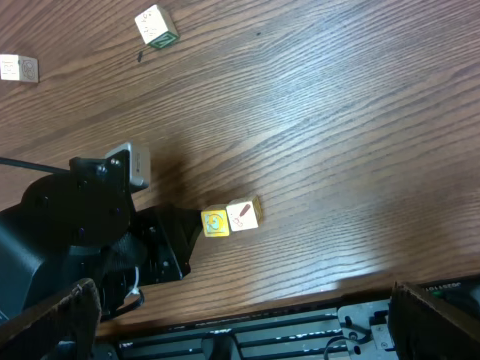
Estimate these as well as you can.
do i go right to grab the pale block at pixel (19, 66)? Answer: No
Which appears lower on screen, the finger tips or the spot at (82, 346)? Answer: The spot at (82, 346)
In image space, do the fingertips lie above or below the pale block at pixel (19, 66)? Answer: Below
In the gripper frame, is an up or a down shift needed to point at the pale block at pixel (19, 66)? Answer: Up
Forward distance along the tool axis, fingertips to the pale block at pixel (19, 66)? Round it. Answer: Roughly 35 centimeters
